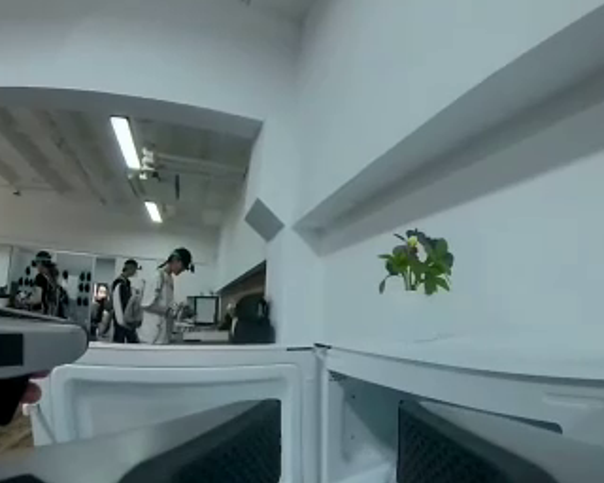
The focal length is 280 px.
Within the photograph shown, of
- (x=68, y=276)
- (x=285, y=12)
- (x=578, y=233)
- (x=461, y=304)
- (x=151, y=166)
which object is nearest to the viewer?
(x=578, y=233)

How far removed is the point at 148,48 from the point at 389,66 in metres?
1.573

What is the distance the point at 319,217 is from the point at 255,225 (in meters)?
0.565

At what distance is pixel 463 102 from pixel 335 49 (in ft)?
3.137

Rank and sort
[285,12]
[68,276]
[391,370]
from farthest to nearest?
[68,276] → [285,12] → [391,370]

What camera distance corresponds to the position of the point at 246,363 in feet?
1.081

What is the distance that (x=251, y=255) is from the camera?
2.689m

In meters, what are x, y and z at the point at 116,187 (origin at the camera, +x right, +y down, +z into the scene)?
(-3.430, -1.011, 4.802)

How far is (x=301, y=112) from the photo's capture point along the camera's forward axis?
5.206ft

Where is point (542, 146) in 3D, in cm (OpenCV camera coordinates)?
(50.1, -21.2, 46.5)

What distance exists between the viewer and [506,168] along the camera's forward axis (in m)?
0.549

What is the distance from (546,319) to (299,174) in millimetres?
1255

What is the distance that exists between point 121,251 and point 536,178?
230.57 inches

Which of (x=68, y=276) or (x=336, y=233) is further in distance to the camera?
(x=68, y=276)

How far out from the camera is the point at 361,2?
102.7 cm

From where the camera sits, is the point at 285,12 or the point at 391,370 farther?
the point at 285,12

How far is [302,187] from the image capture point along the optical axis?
138.3 cm

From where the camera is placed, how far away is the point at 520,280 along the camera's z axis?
49.1 centimetres

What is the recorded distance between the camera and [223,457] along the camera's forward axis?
2.72 inches

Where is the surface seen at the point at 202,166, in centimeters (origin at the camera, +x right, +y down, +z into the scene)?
(-133.5, -100.3, 371.6)

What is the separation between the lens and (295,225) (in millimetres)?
1444

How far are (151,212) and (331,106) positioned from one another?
4.715 m

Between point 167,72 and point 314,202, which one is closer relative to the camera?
point 314,202
